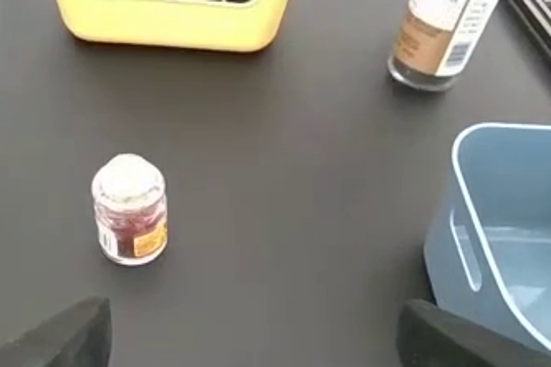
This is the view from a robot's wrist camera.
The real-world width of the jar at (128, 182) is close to 39 mm.
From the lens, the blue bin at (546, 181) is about 318 mm away.
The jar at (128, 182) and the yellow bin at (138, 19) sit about 200 mm from each other.
